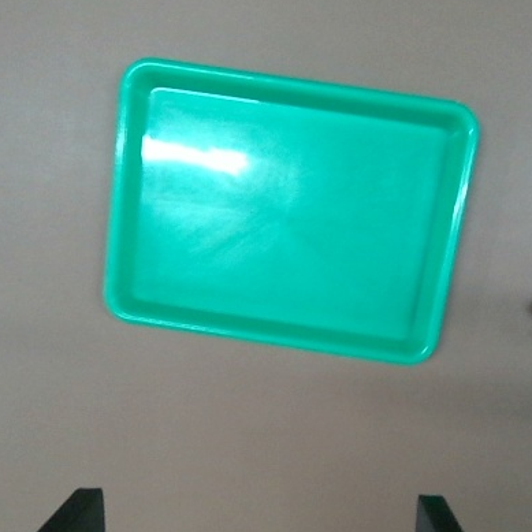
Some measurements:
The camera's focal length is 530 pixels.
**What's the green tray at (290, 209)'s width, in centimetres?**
33.8 cm

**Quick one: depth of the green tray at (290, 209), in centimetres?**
52.8 cm

